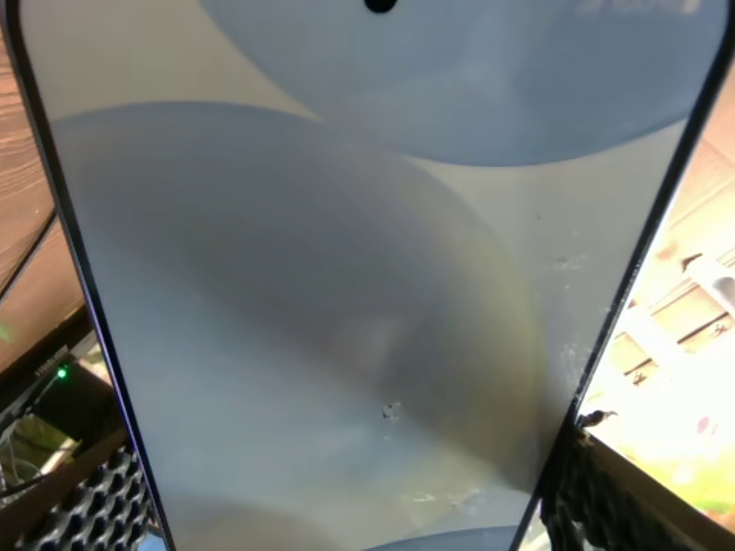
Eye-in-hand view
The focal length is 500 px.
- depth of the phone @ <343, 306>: 3 in.
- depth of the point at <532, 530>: 4 in.
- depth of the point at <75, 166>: 2 in.
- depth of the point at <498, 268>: 3 in.
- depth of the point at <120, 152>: 2 in.
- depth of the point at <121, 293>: 3 in.
